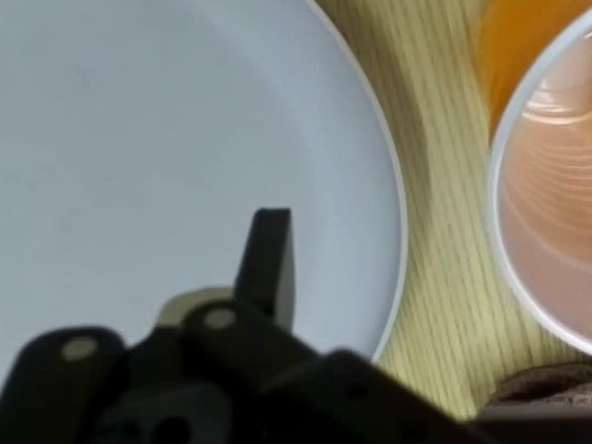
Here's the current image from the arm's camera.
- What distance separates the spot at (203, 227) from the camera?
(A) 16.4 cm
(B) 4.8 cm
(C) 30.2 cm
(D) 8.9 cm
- C
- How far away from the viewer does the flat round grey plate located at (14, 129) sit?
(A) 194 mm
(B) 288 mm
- B
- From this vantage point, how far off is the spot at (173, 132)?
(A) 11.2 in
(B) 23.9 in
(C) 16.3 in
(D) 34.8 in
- A
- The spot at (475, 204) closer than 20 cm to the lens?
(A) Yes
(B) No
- B
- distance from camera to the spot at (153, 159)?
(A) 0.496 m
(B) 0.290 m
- B
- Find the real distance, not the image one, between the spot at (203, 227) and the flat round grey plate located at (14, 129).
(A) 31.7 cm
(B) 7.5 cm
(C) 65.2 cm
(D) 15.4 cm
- B
